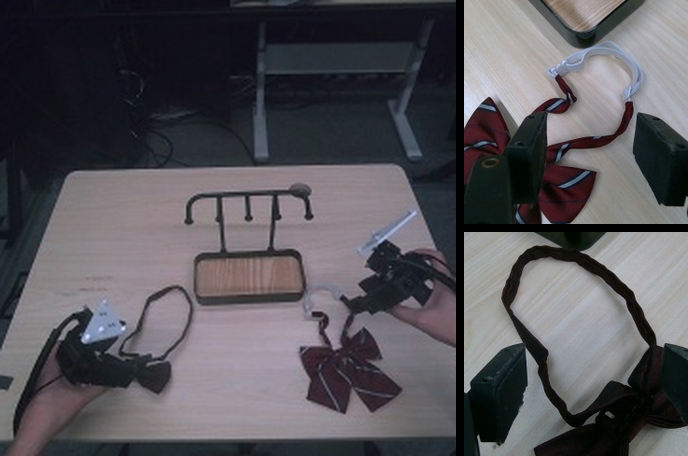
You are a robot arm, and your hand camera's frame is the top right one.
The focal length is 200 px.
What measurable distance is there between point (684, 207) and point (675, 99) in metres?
0.09

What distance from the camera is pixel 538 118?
0.10 meters

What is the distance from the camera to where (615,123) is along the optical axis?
186 mm

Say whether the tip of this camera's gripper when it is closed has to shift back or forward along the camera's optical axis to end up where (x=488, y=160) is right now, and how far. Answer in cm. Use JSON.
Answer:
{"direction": "back", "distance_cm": 4.5}

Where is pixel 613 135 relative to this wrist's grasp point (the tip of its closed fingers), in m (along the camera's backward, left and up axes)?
(-0.060, -0.026, -0.013)

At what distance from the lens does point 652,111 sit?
0.609 ft

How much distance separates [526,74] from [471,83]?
5.6 centimetres

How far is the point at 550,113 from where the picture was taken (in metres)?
0.19

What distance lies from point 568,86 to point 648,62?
80 millimetres

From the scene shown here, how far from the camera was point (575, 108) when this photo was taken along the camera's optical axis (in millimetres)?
190

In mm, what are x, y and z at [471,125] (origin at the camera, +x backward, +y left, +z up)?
(-185, 97, -13)

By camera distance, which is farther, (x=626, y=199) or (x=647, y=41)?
(x=647, y=41)

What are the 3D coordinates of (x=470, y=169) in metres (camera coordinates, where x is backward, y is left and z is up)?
(-0.171, 0.091, -0.049)

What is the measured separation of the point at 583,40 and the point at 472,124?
0.414ft

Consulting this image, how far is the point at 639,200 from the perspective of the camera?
0.17m

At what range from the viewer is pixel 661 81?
19.0 centimetres

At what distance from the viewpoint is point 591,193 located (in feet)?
0.58

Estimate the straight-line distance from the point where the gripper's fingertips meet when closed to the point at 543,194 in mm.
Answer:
90

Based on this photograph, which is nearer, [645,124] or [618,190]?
[645,124]

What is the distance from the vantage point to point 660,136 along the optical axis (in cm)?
8.0

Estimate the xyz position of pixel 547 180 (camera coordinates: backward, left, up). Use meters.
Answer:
(-0.167, 0.024, -0.057)

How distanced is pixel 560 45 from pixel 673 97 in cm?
11.8

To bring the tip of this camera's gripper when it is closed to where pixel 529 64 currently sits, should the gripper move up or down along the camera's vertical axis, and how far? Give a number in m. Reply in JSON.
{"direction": "up", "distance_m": 0.053}

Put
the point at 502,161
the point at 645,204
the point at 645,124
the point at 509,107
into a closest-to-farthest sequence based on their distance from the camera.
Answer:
the point at 502,161 < the point at 645,124 < the point at 645,204 < the point at 509,107

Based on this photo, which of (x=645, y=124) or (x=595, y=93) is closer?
(x=645, y=124)

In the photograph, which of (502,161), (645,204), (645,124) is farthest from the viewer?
(645,204)

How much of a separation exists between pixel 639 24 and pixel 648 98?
74mm
